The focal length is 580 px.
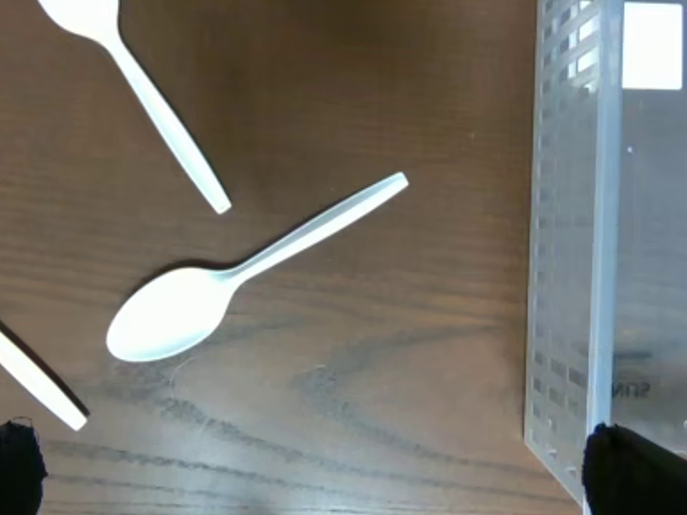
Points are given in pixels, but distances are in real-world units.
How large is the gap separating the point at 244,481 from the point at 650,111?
28.7 cm

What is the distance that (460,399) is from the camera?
1.013 feet

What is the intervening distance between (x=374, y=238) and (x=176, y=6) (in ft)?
0.506

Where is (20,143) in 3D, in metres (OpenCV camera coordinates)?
(-0.161, -0.057, 0.278)

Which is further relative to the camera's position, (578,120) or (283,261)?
(283,261)

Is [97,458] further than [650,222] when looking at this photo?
No

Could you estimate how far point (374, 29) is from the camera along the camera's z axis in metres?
0.297

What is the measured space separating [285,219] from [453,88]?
0.361 ft

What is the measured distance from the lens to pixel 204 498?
0.966ft

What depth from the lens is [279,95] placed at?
29.2 cm

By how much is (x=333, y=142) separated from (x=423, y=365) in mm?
124

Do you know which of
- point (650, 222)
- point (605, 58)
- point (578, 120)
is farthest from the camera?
point (650, 222)

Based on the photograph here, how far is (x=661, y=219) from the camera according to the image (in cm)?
31.8

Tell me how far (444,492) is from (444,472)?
0.034 ft

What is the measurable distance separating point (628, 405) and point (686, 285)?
0.071m

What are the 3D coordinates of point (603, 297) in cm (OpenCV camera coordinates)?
(9.7, 1.5, 22.4)

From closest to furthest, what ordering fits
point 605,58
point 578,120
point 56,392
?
point 605,58 < point 578,120 < point 56,392

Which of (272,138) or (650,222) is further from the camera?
(650,222)

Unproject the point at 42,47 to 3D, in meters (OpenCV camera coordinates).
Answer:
(-0.150, -0.105, 0.277)

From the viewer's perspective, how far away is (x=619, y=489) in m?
0.089

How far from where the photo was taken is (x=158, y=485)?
11.47 inches

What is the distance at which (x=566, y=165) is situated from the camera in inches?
10.45

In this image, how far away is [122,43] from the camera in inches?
11.08
